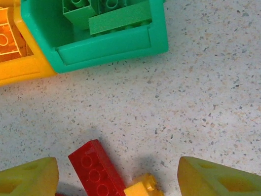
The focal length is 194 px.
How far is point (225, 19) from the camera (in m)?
0.188
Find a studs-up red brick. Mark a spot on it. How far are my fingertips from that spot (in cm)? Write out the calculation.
Where the fingertips would meet: at (117, 166), depth ≈ 9.3 cm
Studs-up red brick: at (97, 174), depth ≈ 19.4 cm
Forward = object depth - fingertip depth = 19.4 - 9.3 = 10.1 cm
Right of the fingertips ≈ -1.9 cm
Down from the fingertips ≈ 4.6 cm
Distance = √(forward² + right² + down²) = √(10.1² + (-1.9)² + 4.6²) = 11.3 cm
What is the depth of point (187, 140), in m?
0.188
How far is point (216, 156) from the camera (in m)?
0.178
